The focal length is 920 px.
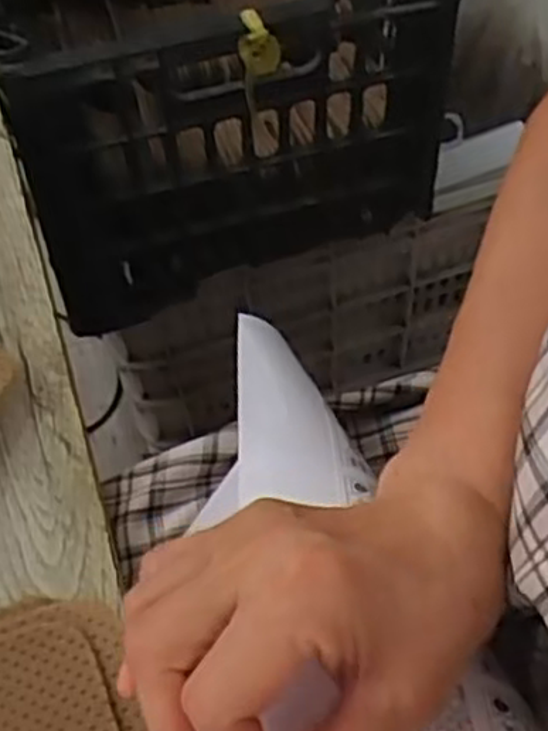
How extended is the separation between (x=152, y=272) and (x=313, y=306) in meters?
0.210

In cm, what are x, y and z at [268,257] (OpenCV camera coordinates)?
(-0.5, -9.2, 77.8)

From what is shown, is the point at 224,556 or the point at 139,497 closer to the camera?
the point at 224,556

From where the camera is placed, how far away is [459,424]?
326mm

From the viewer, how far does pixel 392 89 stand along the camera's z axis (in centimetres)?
65.5

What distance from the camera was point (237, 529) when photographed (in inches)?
11.68

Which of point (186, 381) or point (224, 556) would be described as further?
point (186, 381)

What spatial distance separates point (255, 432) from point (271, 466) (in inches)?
0.70

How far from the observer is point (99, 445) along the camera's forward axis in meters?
1.062

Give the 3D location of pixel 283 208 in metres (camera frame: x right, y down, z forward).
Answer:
(0.008, -0.125, 0.730)

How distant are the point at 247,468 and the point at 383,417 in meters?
0.114

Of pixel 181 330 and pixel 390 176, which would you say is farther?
pixel 181 330

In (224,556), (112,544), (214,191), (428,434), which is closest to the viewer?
(224,556)

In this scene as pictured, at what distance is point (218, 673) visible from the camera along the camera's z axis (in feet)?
0.851

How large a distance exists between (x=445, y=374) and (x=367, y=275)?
55.3cm

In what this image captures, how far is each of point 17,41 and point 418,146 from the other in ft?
1.062

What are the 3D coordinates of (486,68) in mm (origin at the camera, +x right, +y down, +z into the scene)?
(222, -310, 940)

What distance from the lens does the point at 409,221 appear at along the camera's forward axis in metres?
0.812

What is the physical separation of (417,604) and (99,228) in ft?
1.585

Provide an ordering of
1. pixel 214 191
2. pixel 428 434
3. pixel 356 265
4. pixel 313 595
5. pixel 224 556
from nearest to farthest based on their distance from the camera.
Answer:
pixel 313 595 → pixel 224 556 → pixel 428 434 → pixel 214 191 → pixel 356 265

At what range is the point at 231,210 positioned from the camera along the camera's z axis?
712mm

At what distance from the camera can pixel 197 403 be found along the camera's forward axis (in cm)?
99.4

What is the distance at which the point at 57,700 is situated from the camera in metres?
0.346
